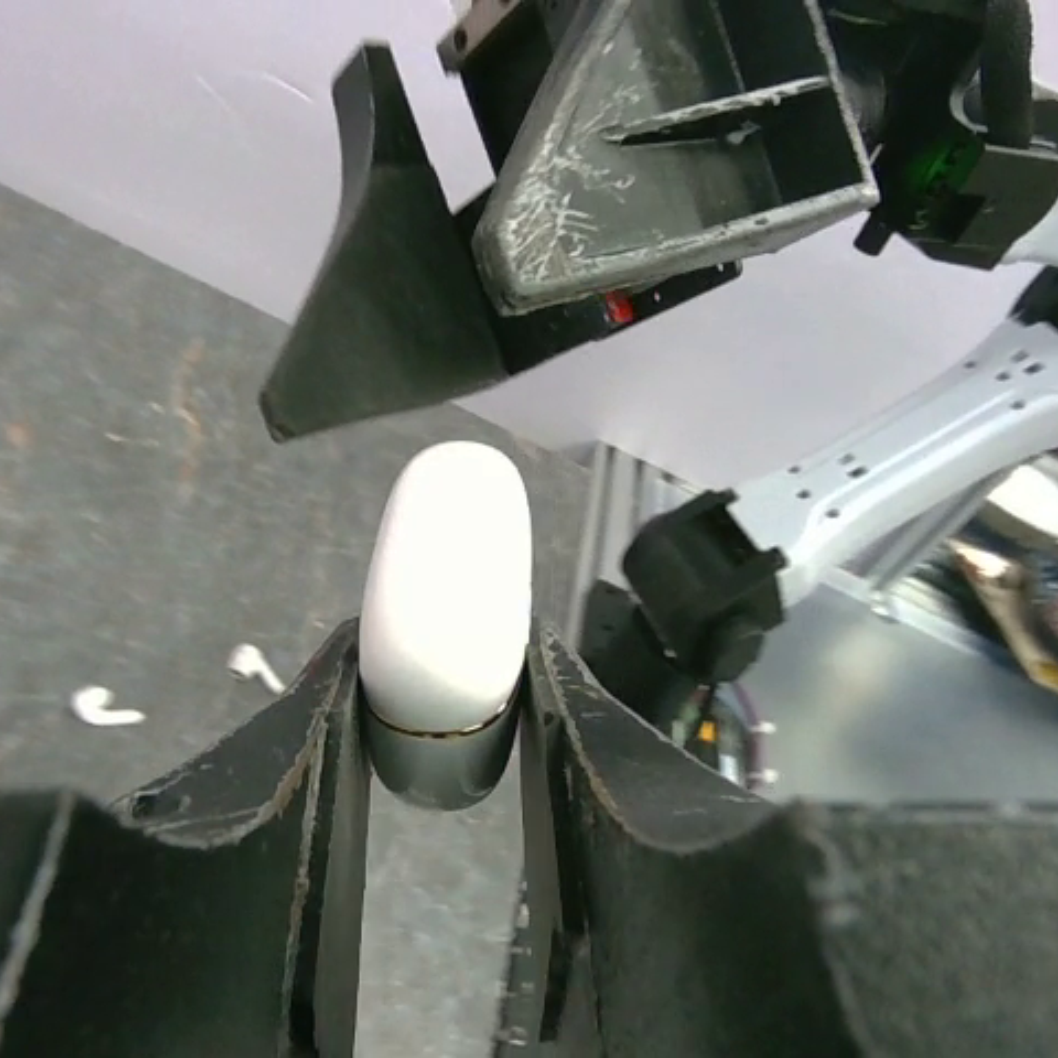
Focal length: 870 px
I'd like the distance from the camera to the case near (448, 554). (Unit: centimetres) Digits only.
11.4
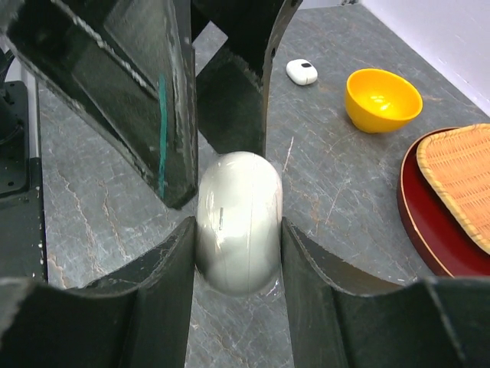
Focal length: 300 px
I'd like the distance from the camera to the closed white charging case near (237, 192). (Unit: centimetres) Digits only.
13.3
